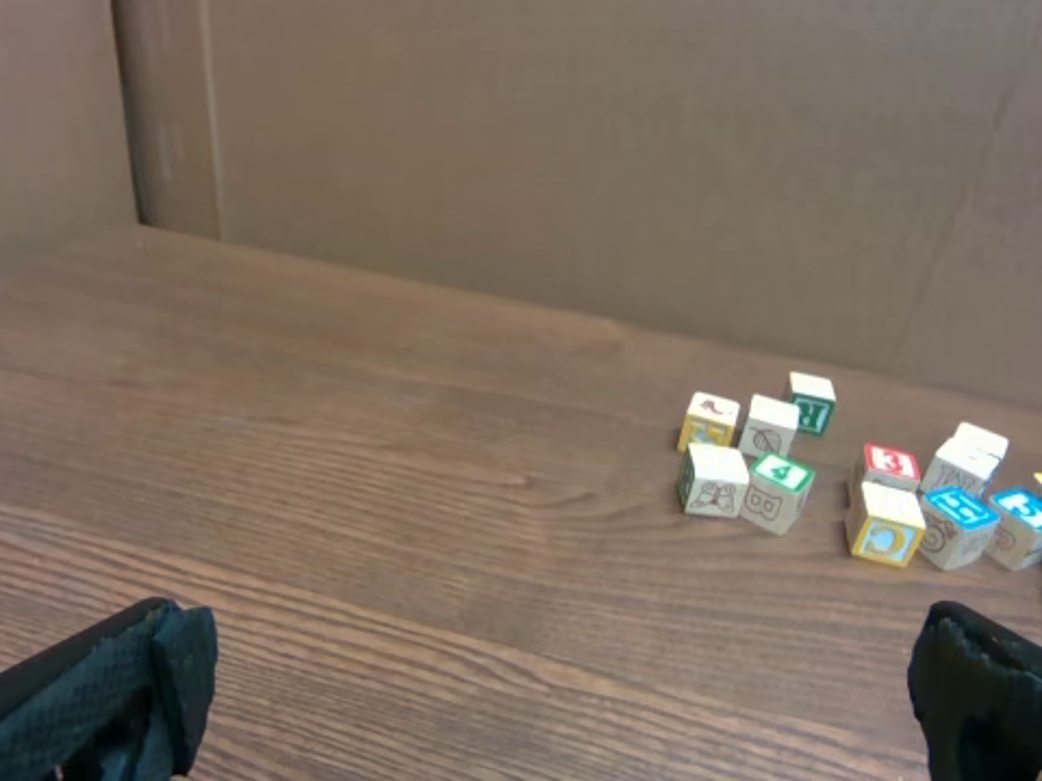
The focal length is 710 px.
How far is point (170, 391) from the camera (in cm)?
44.4
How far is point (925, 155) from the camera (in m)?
0.524
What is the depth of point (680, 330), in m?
0.644
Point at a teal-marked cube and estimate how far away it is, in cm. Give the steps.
Pixel: (810, 393)
Edge pixels: (803, 429), (816, 377)
Size in pixels = √((816 - 803)² + (429 - 377)²) = 54 px
Real size ≈ 3.8 cm
Distance = focal length · real size / size in pixels = 710 · 3.8 / 54 = 50.0 cm
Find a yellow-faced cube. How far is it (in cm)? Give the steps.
Pixel: (884, 523)
Edge pixels: (877, 561), (894, 490)
Size in pixels = √((894 - 877)² + (561 - 490)²) = 73 px
Real size ≈ 4.0 cm
Distance = focal length · real size / size in pixels = 710 · 4.0 / 73 = 38.9 cm
